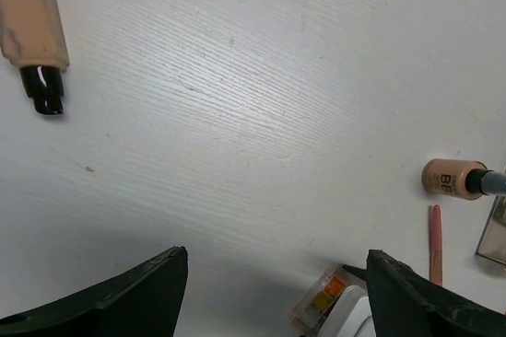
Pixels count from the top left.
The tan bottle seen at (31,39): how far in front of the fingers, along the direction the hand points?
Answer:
0.15 m
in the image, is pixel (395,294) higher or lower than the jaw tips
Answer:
lower
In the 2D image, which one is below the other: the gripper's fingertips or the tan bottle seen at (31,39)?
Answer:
the gripper's fingertips
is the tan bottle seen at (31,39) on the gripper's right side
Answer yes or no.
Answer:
no
